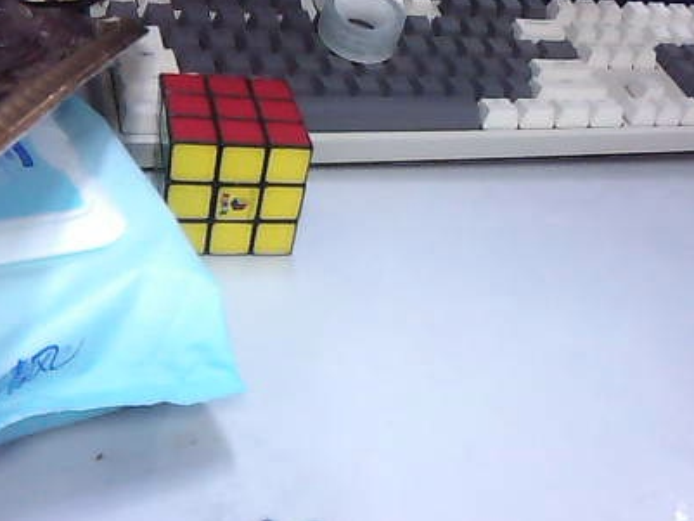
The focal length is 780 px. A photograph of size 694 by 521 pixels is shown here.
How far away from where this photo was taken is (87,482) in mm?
247

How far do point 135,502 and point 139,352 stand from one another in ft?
0.147

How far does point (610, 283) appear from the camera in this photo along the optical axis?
0.379 meters

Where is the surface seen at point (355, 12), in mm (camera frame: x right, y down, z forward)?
(5, -136, 425)

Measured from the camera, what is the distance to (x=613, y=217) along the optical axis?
16.75 inches

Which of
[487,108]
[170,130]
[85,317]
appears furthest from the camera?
[487,108]

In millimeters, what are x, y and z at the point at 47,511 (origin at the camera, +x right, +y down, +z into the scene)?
(-87, 73, 238)

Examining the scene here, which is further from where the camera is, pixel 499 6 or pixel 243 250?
pixel 499 6

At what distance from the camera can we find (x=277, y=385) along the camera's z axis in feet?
0.952

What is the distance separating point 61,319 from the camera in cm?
24.1

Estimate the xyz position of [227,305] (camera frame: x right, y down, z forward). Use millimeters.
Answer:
(-48, 18, 317)

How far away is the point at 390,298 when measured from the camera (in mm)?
339

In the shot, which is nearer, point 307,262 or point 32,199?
point 32,199

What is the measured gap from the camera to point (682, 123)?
0.464m

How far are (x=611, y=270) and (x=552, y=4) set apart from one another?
214 mm

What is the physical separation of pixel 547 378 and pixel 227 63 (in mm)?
216

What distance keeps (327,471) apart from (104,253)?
0.103 meters

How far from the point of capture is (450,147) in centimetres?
41.5

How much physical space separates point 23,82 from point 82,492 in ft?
0.406

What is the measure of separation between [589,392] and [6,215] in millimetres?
227

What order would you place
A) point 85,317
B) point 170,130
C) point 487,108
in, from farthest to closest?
point 487,108, point 170,130, point 85,317

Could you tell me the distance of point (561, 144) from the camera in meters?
0.440

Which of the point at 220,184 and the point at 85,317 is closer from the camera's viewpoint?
the point at 85,317
